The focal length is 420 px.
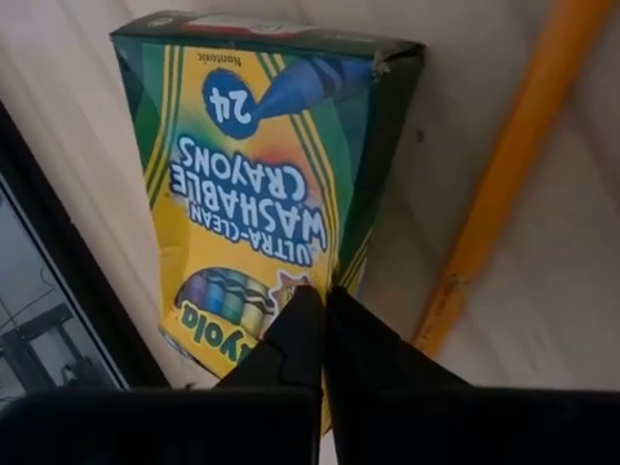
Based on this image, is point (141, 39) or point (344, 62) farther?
point (141, 39)

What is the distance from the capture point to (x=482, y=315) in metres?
0.093

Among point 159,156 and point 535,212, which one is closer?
point 535,212

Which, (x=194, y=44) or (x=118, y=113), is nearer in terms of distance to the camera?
(x=194, y=44)

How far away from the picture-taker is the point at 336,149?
8.5cm

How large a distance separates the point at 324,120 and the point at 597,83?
45mm

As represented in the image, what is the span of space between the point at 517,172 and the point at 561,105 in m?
0.013

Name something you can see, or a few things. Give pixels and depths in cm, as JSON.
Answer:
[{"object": "yellow-green crayon box", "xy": [256, 195], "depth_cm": 10.3}]

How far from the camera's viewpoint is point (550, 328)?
0.086 metres

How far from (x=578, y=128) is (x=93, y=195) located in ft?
0.611

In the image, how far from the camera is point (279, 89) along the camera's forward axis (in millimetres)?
87

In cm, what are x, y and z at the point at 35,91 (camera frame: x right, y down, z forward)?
(-12.4, -6.4, 18.1)

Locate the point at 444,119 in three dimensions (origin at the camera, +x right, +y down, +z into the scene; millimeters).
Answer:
(27, -23, 86)

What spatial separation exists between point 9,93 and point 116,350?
141 mm

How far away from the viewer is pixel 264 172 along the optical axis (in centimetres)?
9.9

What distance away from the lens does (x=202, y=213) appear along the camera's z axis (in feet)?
0.383

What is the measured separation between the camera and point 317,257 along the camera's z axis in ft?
0.327

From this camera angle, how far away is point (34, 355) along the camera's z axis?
1.914 meters
